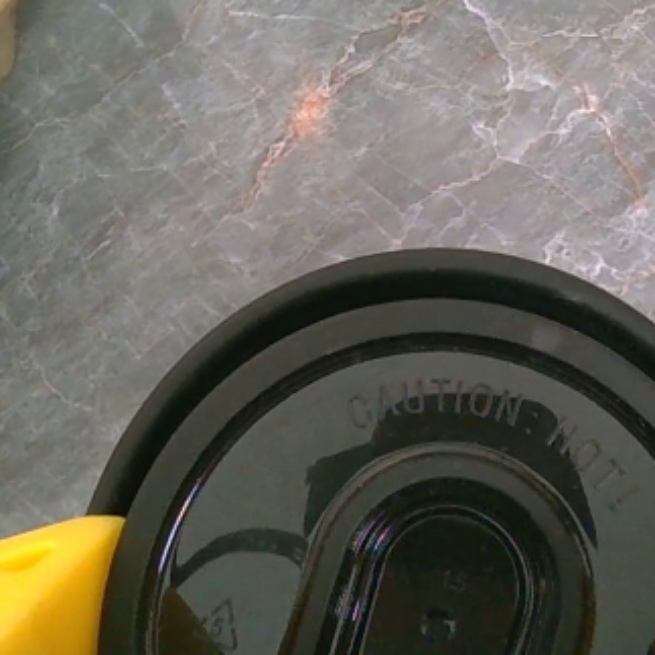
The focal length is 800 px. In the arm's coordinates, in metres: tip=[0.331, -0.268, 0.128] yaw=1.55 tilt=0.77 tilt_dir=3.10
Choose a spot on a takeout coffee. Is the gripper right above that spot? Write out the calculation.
Takeout coffee: at (455, 386)
Going straight down, the gripper lands at: (434, 560)
Offset right in the picture: about 0.003 m
Offset up in the picture: about 0.019 m
Picture right, in the arm's axes = (cos(yaw), sin(yaw)) = (cos(1.55), sin(1.55)) = (0.021, 1.000)
Picture up, in the arm's axes = (-sin(yaw), cos(yaw)) = (-1.000, 0.021)
Move = offset right * picture right + offset up * picture up = 0.003 * (0.021, 1.000) + 0.019 * (-1.000, 0.021) = (-0.019, 0.003) m
New position = tip + move = (0.331, -0.268) + (-0.019, 0.003) = (0.312, -0.265) m
Distance to move = sqrt((-0.019)^2 + 0.003^2) = 0.019 m
Lined up (within 0.02 m)? 0.019 < 0.02, so yes
